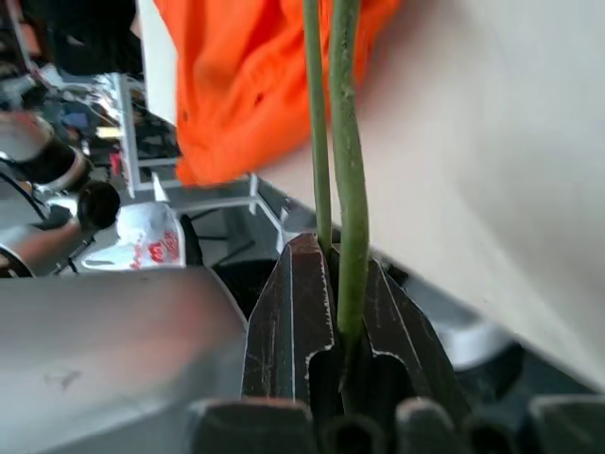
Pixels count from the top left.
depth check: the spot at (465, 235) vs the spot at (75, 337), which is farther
spot at (75, 337)
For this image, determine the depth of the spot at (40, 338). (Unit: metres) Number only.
0.238
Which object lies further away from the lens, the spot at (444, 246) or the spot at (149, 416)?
spot at (149, 416)
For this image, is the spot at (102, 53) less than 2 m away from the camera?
yes
